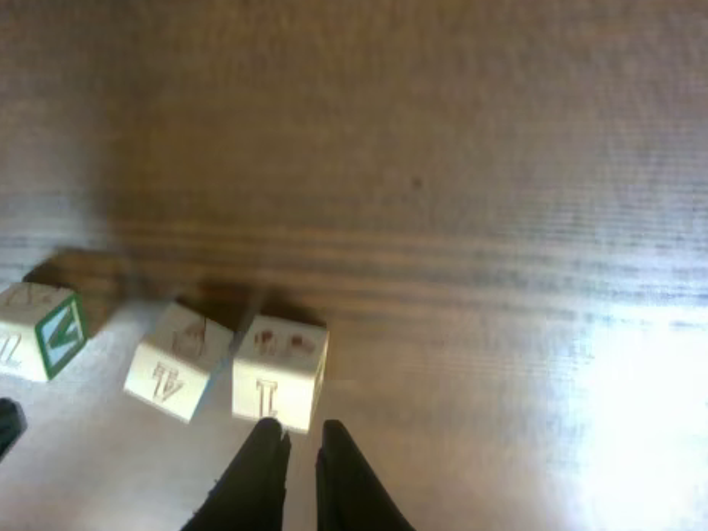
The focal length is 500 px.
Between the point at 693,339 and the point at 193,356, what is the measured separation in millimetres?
176

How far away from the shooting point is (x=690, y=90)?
0.147m

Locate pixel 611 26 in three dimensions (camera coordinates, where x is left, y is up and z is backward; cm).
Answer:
(-6.9, 6.5, -14.2)

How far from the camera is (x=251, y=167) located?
17.2 cm

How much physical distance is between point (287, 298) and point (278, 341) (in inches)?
0.73

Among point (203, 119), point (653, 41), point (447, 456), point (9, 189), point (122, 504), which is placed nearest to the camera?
point (653, 41)

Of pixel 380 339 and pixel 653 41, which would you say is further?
pixel 380 339

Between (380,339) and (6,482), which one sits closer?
(380,339)

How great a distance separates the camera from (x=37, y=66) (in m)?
0.165

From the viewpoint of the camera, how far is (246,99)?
6.37 inches

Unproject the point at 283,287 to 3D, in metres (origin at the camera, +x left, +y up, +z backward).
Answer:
(0.028, -0.009, -0.193)

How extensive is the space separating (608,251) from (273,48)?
0.126m

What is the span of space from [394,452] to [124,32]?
19.9 cm

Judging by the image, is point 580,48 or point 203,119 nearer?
point 580,48

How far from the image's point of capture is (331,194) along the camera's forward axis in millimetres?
173

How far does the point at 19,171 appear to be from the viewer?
18.5 centimetres

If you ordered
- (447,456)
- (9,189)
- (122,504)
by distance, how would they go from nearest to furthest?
(9,189), (447,456), (122,504)

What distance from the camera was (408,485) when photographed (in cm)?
23.3

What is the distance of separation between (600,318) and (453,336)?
0.050 metres

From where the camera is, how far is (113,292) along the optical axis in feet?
0.675

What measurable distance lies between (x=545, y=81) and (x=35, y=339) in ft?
0.666

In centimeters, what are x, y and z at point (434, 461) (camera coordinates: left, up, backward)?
(-3.5, -8.7, -22.4)

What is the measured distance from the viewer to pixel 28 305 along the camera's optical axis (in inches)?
7.62
